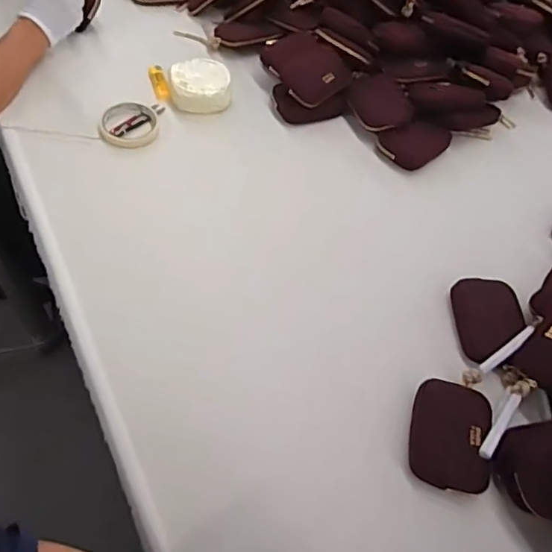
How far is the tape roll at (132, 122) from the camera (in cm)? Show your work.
Endpoints: (98, 125), (158, 125)
True span ≈ 9.4 cm
Apparent span = 158 - 98 = 60 px
Focal length ≈ 530 px
Distance from the camera = focal length * true span / apparent span = 530 * 9.4 / 60 = 83.0 cm
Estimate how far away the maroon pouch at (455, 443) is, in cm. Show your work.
Endpoints: (449, 381), (449, 489)
True span ≈ 11.7 cm
Apparent span = 489 - 381 = 108 px
Distance from the camera = focal length * true span / apparent span = 530 * 11.7 / 108 = 57.4 cm
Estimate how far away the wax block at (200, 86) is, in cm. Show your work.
Endpoints: (169, 86), (230, 86)
True span ≈ 10.0 cm
Apparent span = 230 - 169 = 61 px
Distance from the camera = focal length * true span / apparent span = 530 * 10.0 / 61 = 86.9 cm
